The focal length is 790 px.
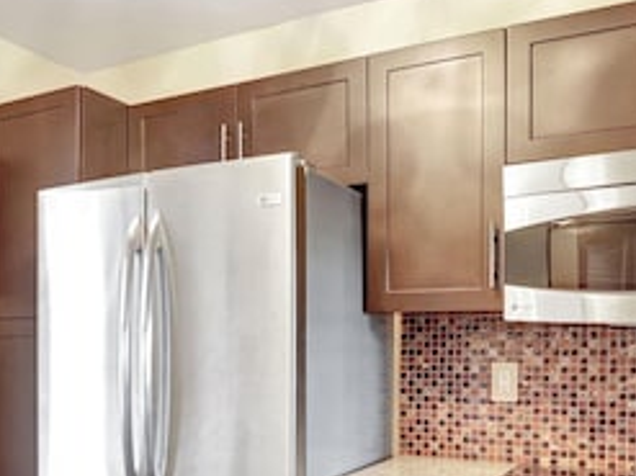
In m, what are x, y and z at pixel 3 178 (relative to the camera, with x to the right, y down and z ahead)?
(-1.21, -0.24, 2.94)

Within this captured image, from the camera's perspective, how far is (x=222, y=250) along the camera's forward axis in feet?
7.38

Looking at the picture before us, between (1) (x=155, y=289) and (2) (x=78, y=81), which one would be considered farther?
(2) (x=78, y=81)

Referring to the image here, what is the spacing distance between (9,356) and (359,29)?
180 centimetres

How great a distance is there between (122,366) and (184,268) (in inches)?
13.9

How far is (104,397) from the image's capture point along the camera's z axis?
232 cm

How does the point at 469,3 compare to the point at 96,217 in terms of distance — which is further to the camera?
the point at 469,3

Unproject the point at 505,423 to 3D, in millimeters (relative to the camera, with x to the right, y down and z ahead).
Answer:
(612, 631, 2778)

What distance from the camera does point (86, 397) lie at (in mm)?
2351

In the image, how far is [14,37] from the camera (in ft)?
10.5

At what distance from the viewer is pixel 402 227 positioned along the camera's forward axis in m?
2.63

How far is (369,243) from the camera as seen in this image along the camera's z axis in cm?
266

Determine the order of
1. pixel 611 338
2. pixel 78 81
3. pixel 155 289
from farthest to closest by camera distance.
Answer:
pixel 78 81 > pixel 611 338 > pixel 155 289

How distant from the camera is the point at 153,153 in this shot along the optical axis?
9.94 feet

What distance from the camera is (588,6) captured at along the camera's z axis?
113 inches

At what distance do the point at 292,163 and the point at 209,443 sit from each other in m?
0.81

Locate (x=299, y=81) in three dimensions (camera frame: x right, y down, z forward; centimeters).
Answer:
(-8, -52, 281)

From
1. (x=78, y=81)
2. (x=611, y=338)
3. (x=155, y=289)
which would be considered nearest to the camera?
(x=155, y=289)

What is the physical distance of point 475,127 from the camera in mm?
2579

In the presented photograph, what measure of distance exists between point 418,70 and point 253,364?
1.09 metres

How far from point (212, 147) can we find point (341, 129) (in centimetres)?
49

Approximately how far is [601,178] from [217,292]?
1.08m

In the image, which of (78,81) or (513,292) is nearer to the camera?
(513,292)
